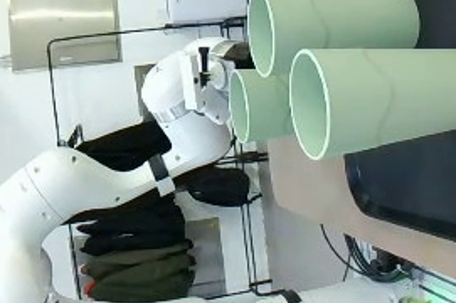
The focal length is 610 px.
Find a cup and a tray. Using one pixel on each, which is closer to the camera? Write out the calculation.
Cup: pixel (357, 100), depth ≈ 43.4 cm
Tray: pixel (448, 184), depth ≈ 56.9 cm
Comparison: 43.4 < 56.9
Answer: cup
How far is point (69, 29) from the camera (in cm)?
414.2
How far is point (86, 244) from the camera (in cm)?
395.3
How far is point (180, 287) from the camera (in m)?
4.11
